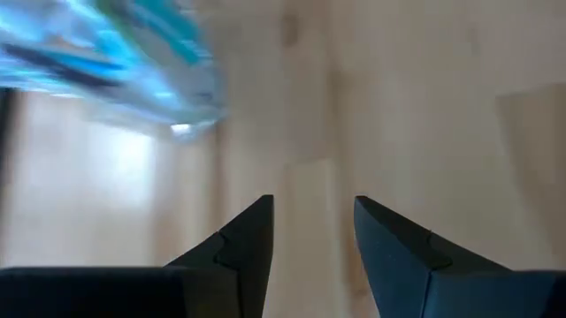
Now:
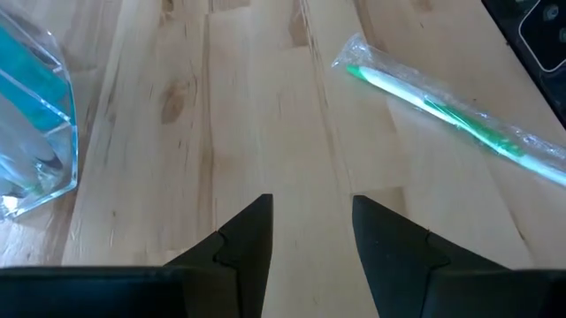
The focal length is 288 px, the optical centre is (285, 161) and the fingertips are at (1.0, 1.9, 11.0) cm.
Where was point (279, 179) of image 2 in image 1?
[409, 98]
